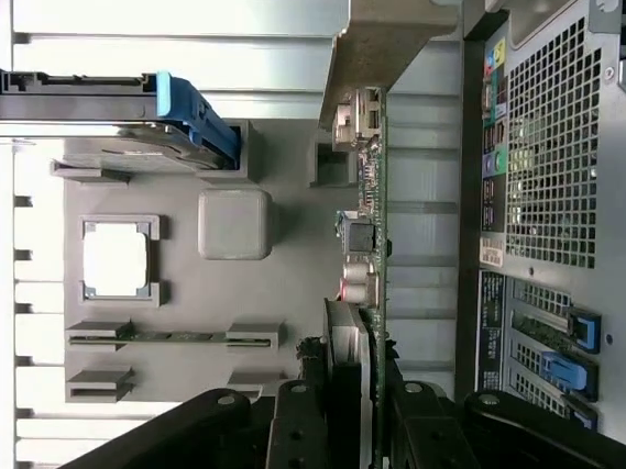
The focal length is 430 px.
The spot at pixel (x=171, y=85) is how far from the spot at pixel (x=490, y=95) (mm)?

216

Which one is closer to the lens, the spot at pixel (x=462, y=267) or the spot at pixel (x=171, y=85), in this image?

spot at pixel (x=171, y=85)

Tell me how far it is between the spot at pixel (x=241, y=229) and the spot at pixel (x=462, y=267). (in mm)

188

For this image, is the camera closer to the spot at pixel (x=67, y=159) or not, when compared with the spot at pixel (x=156, y=337)?

yes

Identify the one closer to the camera: the spot at pixel (x=490, y=95) or the spot at pixel (x=241, y=229).

spot at pixel (x=241, y=229)

